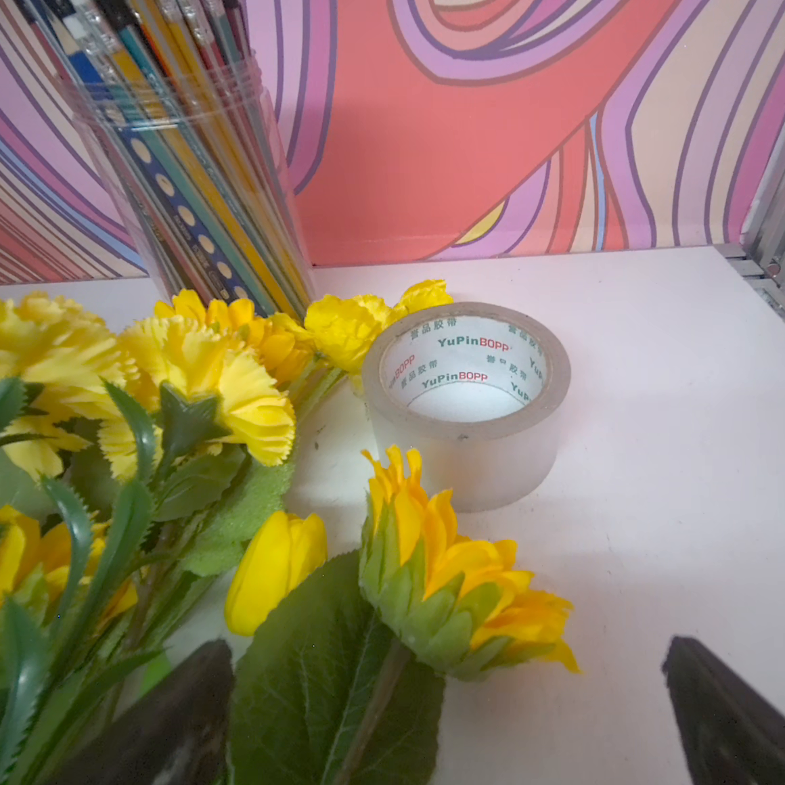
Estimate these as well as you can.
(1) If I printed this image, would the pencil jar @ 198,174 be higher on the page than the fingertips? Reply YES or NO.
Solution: YES
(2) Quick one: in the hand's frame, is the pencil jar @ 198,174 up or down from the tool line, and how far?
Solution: up 83 mm
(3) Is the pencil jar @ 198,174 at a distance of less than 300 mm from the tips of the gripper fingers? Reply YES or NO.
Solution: YES
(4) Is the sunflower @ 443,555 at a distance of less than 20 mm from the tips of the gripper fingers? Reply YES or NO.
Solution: NO
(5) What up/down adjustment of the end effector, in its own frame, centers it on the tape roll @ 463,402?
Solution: down 27 mm
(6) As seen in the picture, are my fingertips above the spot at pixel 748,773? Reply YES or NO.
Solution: YES
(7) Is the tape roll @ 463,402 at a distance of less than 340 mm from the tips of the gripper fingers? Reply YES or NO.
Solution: YES
